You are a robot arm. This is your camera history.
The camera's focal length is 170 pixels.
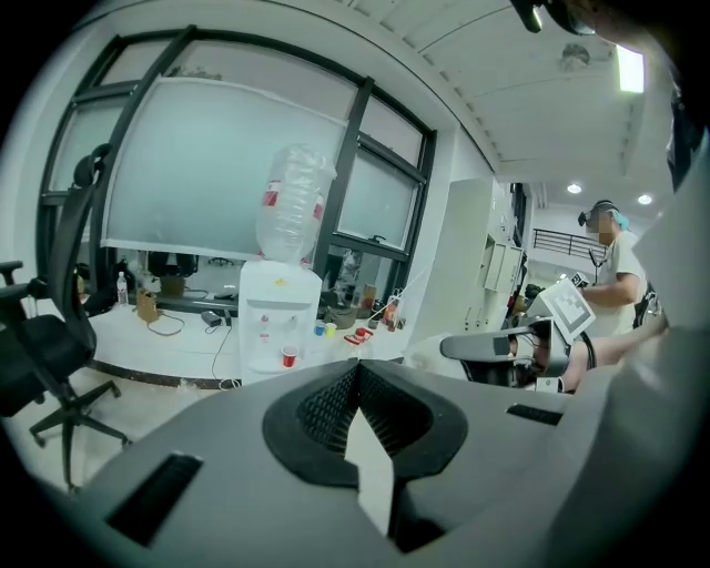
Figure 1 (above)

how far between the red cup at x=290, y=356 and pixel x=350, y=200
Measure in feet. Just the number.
3.9
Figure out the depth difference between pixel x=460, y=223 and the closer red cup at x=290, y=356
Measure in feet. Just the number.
2.1
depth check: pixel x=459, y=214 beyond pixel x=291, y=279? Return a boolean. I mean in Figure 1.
true
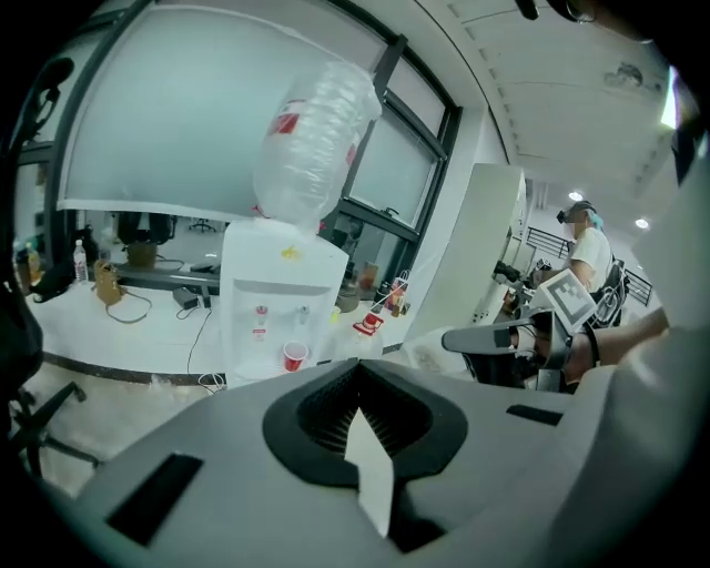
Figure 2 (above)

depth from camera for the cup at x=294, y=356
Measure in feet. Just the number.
1.6
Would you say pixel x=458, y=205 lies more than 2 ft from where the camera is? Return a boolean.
true
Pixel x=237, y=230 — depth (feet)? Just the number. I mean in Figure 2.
1.0
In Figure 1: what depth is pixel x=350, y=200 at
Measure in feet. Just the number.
4.2
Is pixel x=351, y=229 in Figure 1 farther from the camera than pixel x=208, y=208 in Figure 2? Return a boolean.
true
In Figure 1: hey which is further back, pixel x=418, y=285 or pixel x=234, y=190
pixel x=418, y=285
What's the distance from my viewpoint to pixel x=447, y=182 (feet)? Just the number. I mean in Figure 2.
4.3
